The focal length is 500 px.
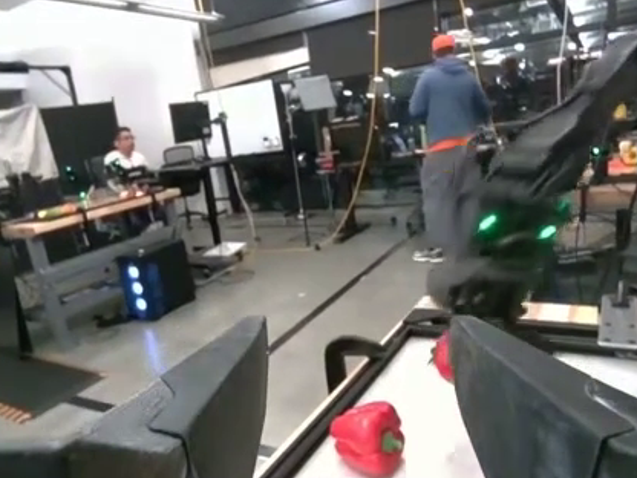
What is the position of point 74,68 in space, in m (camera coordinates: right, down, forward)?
(-2.221, -1.549, 4.498)

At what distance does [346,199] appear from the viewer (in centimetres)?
474.1

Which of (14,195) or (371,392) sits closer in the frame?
(371,392)

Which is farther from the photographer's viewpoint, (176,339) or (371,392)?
(176,339)

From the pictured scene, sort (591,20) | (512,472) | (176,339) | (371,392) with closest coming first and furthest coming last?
(512,472) < (371,392) < (176,339) < (591,20)

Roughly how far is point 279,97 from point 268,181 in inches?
38.13

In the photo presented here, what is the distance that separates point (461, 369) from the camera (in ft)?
0.320

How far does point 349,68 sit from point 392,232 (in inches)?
63.30

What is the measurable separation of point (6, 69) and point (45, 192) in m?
1.433

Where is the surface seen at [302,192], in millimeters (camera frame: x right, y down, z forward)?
(-158, -447, 4815)

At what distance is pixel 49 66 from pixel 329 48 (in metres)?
2.472

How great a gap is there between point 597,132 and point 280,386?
1.989 meters

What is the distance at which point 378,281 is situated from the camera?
3.515m

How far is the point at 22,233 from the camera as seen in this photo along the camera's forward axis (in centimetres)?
277.6

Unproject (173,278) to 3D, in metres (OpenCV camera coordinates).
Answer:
(-1.022, 0.278, 3.480)

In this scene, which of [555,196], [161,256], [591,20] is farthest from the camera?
[591,20]

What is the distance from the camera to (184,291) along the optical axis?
356.7 cm

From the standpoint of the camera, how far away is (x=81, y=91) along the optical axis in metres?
4.529

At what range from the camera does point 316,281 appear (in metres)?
3.698

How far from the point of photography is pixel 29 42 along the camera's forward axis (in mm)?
4265

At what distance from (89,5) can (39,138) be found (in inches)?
55.87

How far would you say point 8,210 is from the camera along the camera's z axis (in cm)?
317.4

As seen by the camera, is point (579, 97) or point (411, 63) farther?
point (411, 63)
